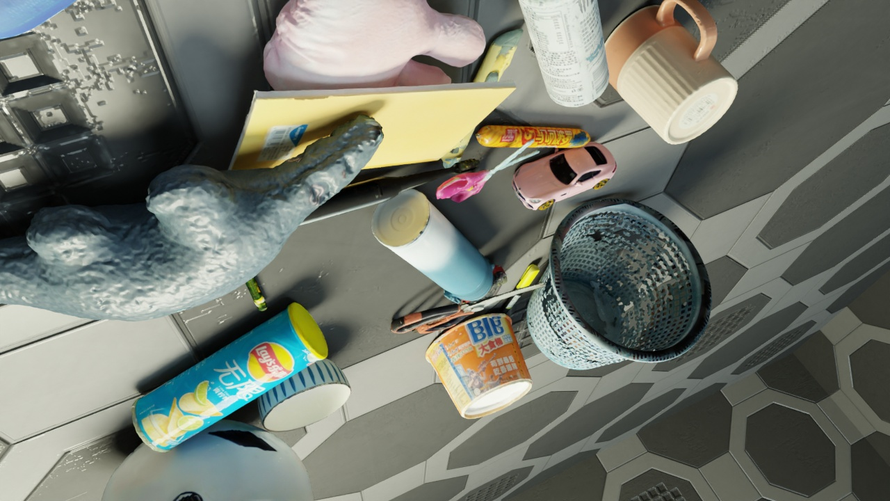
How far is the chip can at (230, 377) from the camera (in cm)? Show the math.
Edge pixels: (136, 431), (318, 325)
True size parallel to the image plane ≈ 23.4 cm
Size in pixels = √((318 − 136)² + (431 − 325)²) = 211 px
Focal length ≈ 640 px
Depth = focal length × true size / size in pixels = 640 × 23.4 / 211 = 71.0 cm
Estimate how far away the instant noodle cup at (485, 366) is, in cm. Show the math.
Edge pixels: (460, 323), (503, 408)
True size parallel to the image plane ≈ 14.8 cm
Size in pixels = √((503 − 460)² + (408 − 323)²) = 95 px
Depth = focal length × true size / size in pixels = 640 × 14.8 / 95 = 99.7 cm
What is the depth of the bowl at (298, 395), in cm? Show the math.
Edge pixels: (262, 425), (345, 375)
True size parallel to the image plane ≈ 12.3 cm
Size in pixels = √((345 − 262)² + (425 − 375)²) = 97 px
Depth = focal length × true size / size in pixels = 640 × 12.3 / 97 = 81.2 cm
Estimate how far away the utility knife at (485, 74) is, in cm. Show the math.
Edge pixels: (512, 29), (444, 166)
True size parallel to the image plane ≈ 14.1 cm
Size in pixels = √((512 − 444)² + (166 − 29)²) = 153 px
Depth = focal length × true size / size in pixels = 640 × 14.1 / 153 = 59.0 cm
